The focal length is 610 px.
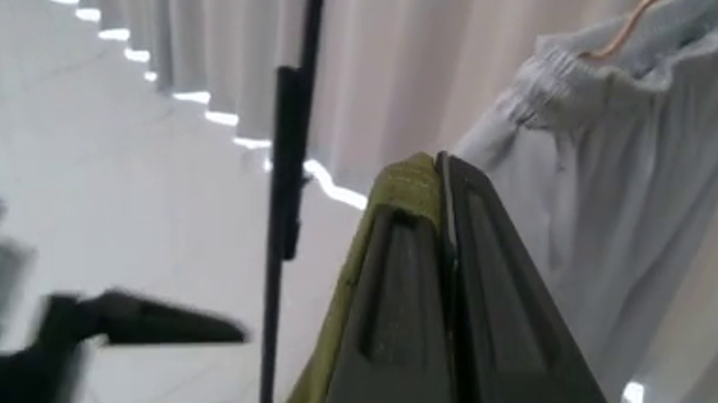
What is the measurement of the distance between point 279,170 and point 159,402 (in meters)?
0.624

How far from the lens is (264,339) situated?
3.205 feet

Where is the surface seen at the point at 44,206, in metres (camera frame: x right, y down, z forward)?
(-0.771, 0.011, 1.527)

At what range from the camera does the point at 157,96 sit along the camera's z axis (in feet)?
6.396

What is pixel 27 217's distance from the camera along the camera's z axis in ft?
4.892

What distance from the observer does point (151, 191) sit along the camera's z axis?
5.336 feet

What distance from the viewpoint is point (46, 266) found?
1.384 meters

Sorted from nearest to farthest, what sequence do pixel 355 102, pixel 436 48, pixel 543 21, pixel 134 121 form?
pixel 543 21
pixel 436 48
pixel 355 102
pixel 134 121

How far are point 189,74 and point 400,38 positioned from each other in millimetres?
887

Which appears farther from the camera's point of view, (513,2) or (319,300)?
(319,300)

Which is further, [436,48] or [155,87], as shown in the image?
[155,87]

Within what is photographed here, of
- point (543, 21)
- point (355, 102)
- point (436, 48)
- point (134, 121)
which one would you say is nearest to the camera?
point (543, 21)

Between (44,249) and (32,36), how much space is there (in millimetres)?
1058

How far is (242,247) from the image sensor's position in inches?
59.56

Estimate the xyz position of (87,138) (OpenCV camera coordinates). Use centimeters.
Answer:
(-76.7, -17.9, 176.0)

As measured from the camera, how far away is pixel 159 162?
1718mm

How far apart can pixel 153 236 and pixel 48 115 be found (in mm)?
614

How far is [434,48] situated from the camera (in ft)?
4.323

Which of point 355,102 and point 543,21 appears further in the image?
point 355,102

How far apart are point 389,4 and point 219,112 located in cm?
76.8

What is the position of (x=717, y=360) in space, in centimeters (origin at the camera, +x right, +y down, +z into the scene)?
(66.1, 29.4, 109.9)

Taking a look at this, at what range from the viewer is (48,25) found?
219.2 centimetres

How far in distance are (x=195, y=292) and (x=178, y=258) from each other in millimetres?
113
